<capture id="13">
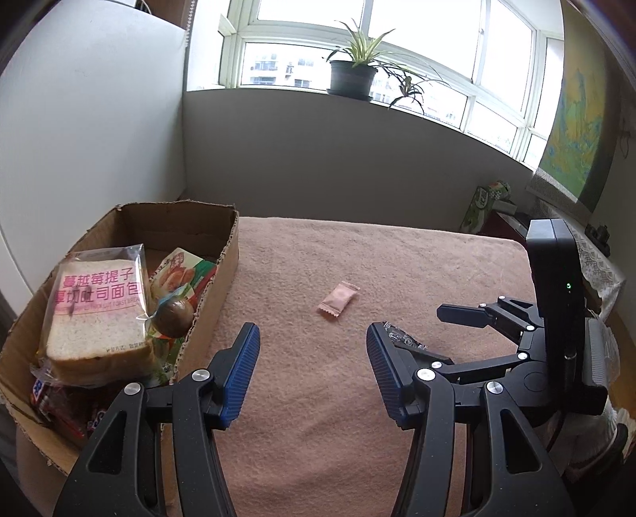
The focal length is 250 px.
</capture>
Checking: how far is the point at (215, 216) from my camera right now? Relative to the camera, the point at (215, 216) sits at a depth of 238 millimeters.
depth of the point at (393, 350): The camera's distance to the point at (393, 350) comes out to 93 millimeters.
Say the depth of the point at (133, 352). The point at (133, 352) has a depth from the camera of 107 millimeters.
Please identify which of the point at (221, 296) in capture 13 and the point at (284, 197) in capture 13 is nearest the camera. The point at (221, 296) in capture 13 and the point at (284, 197) in capture 13 differ in depth, and the closer of them is the point at (221, 296) in capture 13.
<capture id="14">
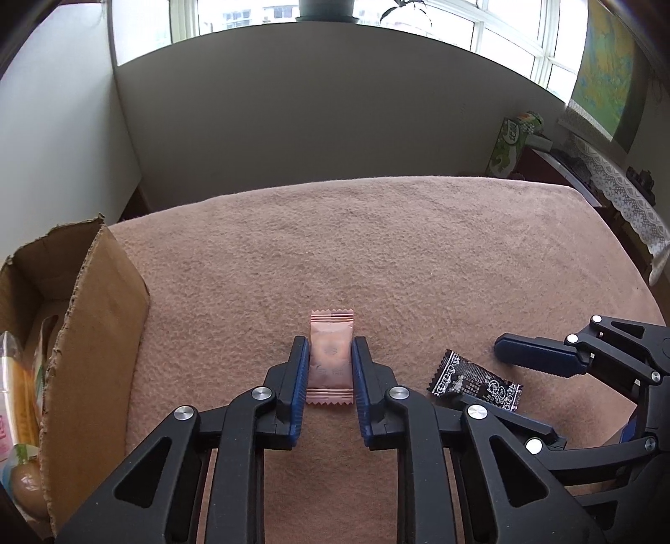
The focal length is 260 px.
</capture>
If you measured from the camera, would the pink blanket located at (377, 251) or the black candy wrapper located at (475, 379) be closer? Of the black candy wrapper located at (475, 379) and the pink blanket located at (377, 251), the one nearer the lens is the black candy wrapper.
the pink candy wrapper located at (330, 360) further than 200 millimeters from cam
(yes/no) No.
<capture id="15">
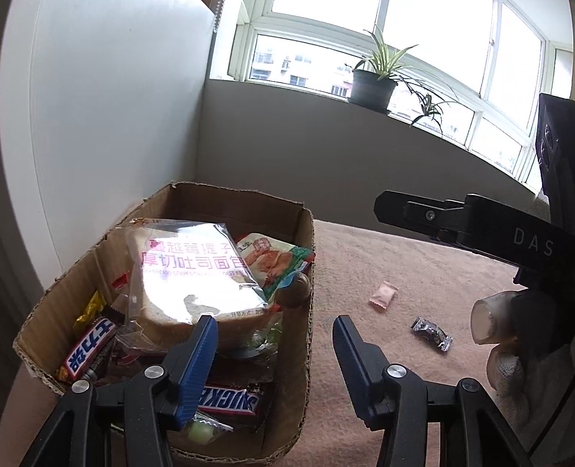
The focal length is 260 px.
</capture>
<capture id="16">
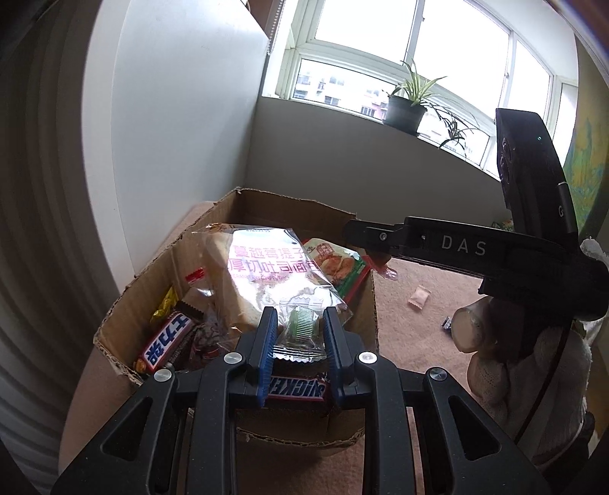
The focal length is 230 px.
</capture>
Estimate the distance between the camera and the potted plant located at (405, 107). The camera's distance to the potted plant located at (405, 107) comes out to 615 millimeters.
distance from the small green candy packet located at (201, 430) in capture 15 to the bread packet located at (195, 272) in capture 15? distance from the small green candy packet located at (201, 430) in capture 15 to the bread packet located at (195, 272) in capture 15 is roughly 100 millimeters
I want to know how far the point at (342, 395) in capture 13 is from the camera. The point at (342, 395) in capture 13 is at a depth of 164 millimeters.
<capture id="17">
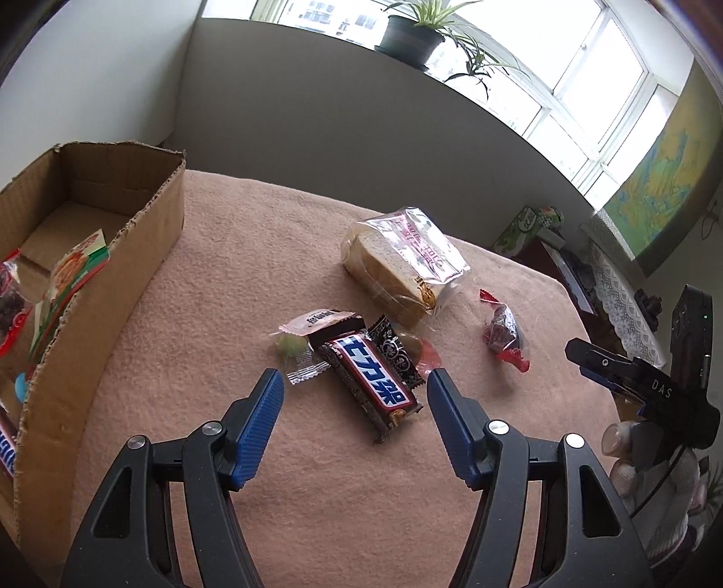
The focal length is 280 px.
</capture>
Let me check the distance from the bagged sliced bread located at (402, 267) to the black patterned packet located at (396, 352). Measured in 3D, the distance from the bagged sliced bread located at (402, 267) to the black patterned packet located at (396, 352) is 65 millimeters.
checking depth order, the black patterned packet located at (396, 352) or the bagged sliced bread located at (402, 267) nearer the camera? Between the black patterned packet located at (396, 352) and the bagged sliced bread located at (402, 267), the one more in the foreground is the black patterned packet.
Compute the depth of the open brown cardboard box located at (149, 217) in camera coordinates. The camera is separated from the open brown cardboard box located at (149, 217) by 113 millimeters.
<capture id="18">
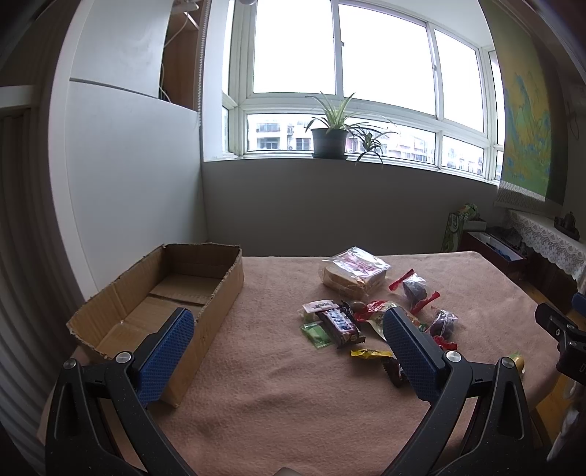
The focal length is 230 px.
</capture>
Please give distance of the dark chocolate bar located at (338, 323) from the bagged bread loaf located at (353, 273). The straight-line distance between the dark chocolate bar located at (338, 323) and the bagged bread loaf located at (353, 273) is 100 millimeters.
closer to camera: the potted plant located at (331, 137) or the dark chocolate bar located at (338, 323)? Of the potted plant located at (331, 137) and the dark chocolate bar located at (338, 323), nearest the camera position is the dark chocolate bar.
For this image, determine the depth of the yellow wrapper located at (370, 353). The camera's distance to the yellow wrapper located at (370, 353) comes out to 218 millimeters.
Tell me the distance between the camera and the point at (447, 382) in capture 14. The point at (447, 382) in capture 14 sits 111 millimeters from the camera.
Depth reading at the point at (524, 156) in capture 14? The point at (524, 156) in capture 14 sits 595 millimeters from the camera.
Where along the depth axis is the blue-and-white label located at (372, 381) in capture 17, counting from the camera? The camera's distance to the blue-and-white label located at (372, 381) in capture 17 comes out to 154 millimeters.
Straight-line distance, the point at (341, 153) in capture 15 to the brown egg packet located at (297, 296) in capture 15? The vector from the point at (341, 153) in capture 15 to the brown egg packet located at (297, 296) in capture 15 has a length of 695 millimeters.
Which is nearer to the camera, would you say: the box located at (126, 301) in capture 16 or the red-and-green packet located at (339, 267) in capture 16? Checking the box located at (126, 301) in capture 16 against the red-and-green packet located at (339, 267) in capture 16, the one with less depth is the box.
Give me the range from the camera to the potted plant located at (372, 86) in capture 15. From where the picture was taken, the potted plant located at (372, 86) in capture 15 is about 680 millimeters away.
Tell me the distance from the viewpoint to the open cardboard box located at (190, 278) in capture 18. In camera coordinates, the open cardboard box located at (190, 278) in capture 18 has a depth of 383 millimeters.
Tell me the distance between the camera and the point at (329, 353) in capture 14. The depth of the point at (329, 353) in capture 14 is 119 millimeters.
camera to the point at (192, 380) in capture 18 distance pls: The camera's distance to the point at (192, 380) in capture 18 comes out to 194 millimeters.
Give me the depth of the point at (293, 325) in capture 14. The distance from the camera to the point at (293, 325) in capture 14 is 134 millimeters.
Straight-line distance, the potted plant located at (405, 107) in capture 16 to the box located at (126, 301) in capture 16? The vector from the potted plant located at (405, 107) in capture 16 to the box located at (126, 301) in capture 16 has a length of 856 millimeters.
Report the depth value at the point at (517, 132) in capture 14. The range from the camera to the point at (517, 132) in capture 14 is 574 millimeters.
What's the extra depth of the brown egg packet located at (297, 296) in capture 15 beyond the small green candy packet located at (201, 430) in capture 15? Along the optical axis, the brown egg packet located at (297, 296) in capture 15 is offset behind the small green candy packet located at (201, 430) in capture 15 by 56 millimeters.
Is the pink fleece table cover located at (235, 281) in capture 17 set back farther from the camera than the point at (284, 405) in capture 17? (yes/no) Yes.
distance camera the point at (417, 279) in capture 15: The estimated depth of the point at (417, 279) in capture 15 from the camera is 330 millimeters.
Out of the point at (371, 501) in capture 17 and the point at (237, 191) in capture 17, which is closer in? Between the point at (371, 501) in capture 17 and the point at (237, 191) in capture 17, the one more in the foreground is the point at (371, 501) in capture 17.
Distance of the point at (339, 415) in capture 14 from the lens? From the lens, the point at (339, 415) in capture 14 is about 106 millimeters away.
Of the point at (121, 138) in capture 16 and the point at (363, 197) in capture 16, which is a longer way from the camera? Of the point at (121, 138) in capture 16 and the point at (363, 197) in capture 16, the more distant from the viewpoint is the point at (363, 197) in capture 16.
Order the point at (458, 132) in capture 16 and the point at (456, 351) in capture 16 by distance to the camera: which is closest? From the camera's viewpoint, the closer of the point at (458, 132) in capture 16 and the point at (456, 351) in capture 16 is the point at (456, 351) in capture 16.
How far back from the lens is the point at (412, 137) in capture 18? Relative to the camera, the point at (412, 137) in capture 18 sits at a depth of 1461 millimeters.
